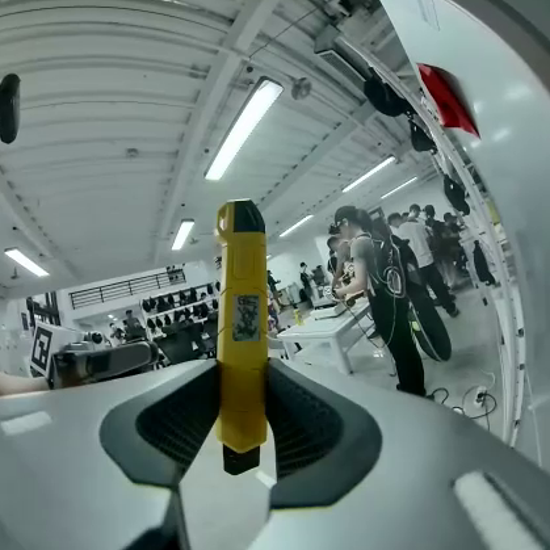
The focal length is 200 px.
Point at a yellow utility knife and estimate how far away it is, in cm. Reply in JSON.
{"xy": [240, 327], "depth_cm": 9.9}
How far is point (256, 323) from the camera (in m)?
0.098
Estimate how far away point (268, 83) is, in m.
1.119
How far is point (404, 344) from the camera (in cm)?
106.7
